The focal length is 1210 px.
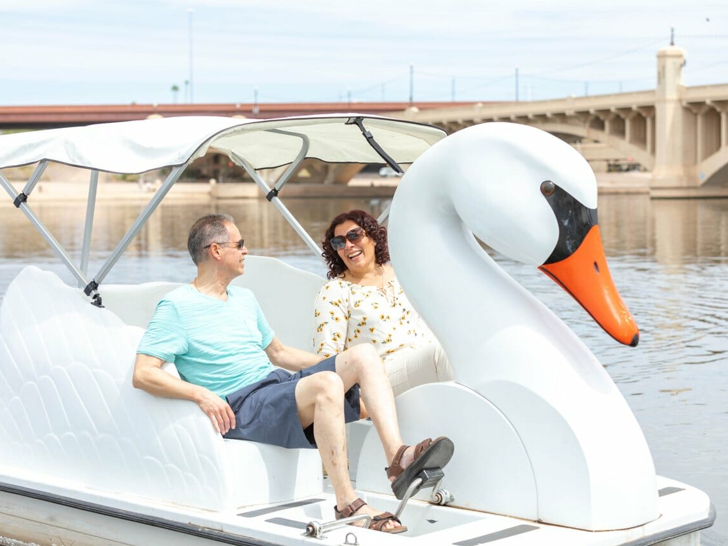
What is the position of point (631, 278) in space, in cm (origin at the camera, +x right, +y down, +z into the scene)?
(413, 8, 1872)

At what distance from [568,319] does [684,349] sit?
2411mm

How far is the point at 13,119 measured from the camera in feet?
259

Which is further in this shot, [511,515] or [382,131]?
[382,131]

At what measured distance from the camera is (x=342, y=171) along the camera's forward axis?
7043 cm

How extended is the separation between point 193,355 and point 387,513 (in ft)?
3.60

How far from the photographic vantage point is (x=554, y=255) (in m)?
4.48

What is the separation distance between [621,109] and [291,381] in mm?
55067

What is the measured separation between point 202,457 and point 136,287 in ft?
8.10

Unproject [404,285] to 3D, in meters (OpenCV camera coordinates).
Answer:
(0.17, 0.05, 4.97)

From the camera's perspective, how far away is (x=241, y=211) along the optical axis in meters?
48.3

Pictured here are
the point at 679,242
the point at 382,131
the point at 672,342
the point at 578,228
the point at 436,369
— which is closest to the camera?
the point at 578,228

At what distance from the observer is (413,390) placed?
4.83 meters

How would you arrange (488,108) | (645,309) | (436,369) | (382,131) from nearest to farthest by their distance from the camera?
(436,369) → (382,131) → (645,309) → (488,108)

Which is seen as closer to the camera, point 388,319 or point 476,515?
point 476,515

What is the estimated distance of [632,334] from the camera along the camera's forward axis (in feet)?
14.4

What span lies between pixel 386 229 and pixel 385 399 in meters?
2.09

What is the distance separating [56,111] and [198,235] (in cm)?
7536

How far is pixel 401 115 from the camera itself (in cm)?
7427

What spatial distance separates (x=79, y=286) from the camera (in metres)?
6.04

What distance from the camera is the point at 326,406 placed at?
14.8ft

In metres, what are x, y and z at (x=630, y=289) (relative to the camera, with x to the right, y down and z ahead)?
(3.76, 0.23, 17.10)

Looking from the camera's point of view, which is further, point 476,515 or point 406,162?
point 406,162
